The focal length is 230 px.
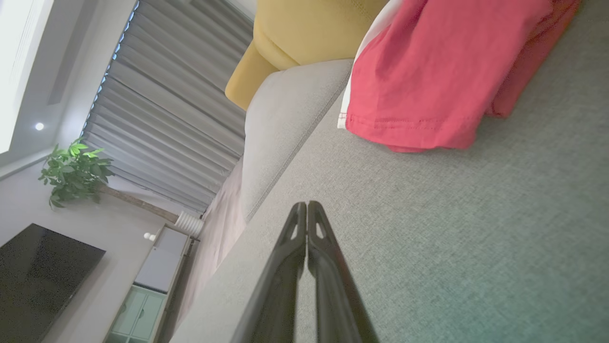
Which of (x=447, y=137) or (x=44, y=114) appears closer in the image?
(x=447, y=137)

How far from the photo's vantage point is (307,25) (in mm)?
702

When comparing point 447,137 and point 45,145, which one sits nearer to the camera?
point 447,137

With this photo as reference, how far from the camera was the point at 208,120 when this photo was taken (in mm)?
3515

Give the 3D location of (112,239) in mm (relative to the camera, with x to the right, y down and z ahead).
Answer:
(-2249, 575, 2675)

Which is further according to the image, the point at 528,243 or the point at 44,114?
the point at 44,114

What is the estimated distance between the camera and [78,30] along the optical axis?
2.558 metres

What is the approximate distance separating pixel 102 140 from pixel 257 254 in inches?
169.91

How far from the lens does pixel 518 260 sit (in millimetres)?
111

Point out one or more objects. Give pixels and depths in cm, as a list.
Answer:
- dark TV (43, 271): 194.0 cm
- green plant (73, 172): 277.1 cm
- grey curtain (166, 119): 341.0 cm

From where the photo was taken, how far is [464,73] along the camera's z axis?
141 mm

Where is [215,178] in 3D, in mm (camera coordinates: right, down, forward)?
(-1501, -196, 3914)

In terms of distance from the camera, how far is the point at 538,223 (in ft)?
0.365

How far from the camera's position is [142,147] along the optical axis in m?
3.511

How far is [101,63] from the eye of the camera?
9.575 ft

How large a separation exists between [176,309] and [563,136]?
2.946m

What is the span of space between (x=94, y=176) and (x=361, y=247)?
3.874 metres

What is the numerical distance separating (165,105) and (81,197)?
1621 mm
